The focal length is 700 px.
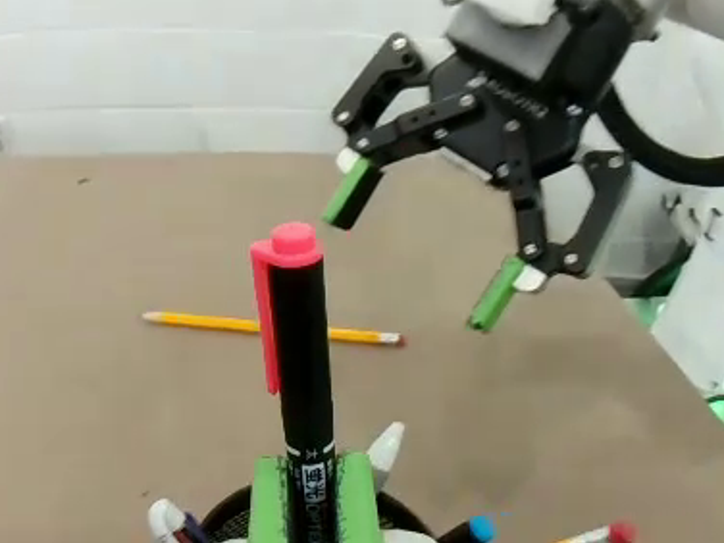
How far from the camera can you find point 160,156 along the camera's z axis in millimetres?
685

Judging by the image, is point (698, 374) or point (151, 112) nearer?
point (698, 374)

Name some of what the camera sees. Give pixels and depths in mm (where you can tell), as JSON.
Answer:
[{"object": "holder", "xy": [232, 517]}, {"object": "pencil", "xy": [214, 322], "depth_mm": 452}, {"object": "red cap", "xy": [295, 245], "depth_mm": 110}]

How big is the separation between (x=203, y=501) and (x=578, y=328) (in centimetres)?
31.8

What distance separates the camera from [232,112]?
1.731m

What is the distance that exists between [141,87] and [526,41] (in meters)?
1.541

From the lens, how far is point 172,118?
5.578 feet

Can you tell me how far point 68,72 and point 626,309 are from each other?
4.834 feet

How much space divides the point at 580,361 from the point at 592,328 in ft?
0.162

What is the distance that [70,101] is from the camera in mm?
1605

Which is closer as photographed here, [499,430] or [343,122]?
[343,122]

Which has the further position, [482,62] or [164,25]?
[164,25]

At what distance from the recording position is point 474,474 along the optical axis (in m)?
0.377

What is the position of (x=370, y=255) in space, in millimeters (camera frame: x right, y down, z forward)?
(7, -13, 568)

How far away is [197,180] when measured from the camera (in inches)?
25.57

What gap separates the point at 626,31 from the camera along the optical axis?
287 millimetres

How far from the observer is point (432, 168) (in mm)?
750

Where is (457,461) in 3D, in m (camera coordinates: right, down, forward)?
(0.056, 0.107, 0.385)
